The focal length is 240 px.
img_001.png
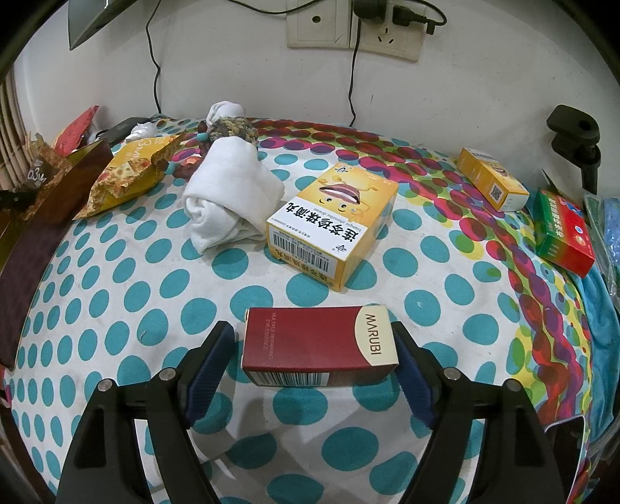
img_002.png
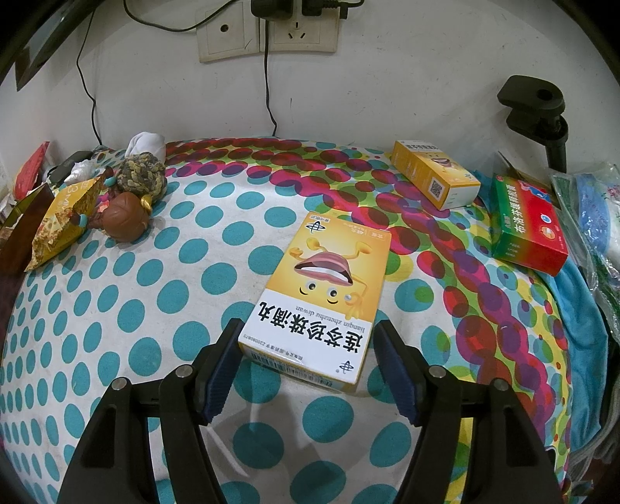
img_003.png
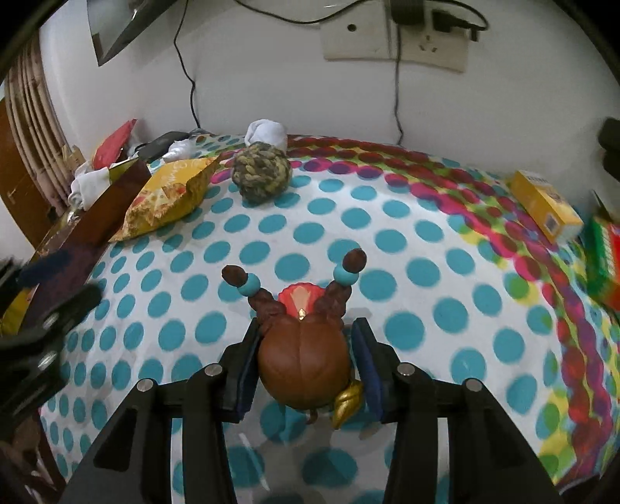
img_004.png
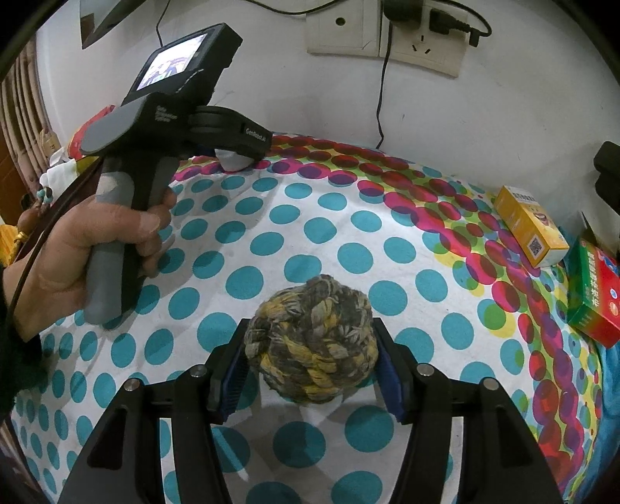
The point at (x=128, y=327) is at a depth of 0.124 m.
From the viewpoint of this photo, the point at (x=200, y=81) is 0.098 m away.
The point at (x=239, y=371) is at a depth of 0.085 m.
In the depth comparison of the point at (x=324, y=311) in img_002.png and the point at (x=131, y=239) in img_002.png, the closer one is the point at (x=324, y=311) in img_002.png.
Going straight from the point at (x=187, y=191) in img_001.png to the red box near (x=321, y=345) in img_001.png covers 0.110 m.
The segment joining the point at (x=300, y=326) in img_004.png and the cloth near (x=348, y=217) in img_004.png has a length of 0.121 m.
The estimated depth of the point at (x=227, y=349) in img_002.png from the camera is 0.087 m.
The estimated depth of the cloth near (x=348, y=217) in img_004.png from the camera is 0.181 m.
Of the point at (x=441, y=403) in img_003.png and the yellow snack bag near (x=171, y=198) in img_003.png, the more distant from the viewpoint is the yellow snack bag near (x=171, y=198) in img_003.png.
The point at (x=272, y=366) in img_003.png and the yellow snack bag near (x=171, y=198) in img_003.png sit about 0.182 m from each other.
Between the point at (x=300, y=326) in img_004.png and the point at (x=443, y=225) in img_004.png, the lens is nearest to the point at (x=300, y=326) in img_004.png.
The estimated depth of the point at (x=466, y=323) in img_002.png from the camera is 0.123 m.
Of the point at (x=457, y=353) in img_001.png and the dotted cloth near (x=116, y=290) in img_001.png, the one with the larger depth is the dotted cloth near (x=116, y=290) in img_001.png.
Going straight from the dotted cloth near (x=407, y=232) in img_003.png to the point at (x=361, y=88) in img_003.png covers 0.204 m.
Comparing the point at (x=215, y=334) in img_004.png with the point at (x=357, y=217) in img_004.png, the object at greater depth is the point at (x=357, y=217) in img_004.png.
